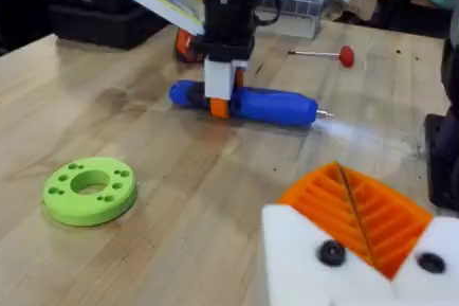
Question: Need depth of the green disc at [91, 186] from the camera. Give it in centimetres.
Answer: It's 41.0 cm away.

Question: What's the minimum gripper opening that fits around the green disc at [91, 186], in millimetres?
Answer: My estimate is 87 mm.

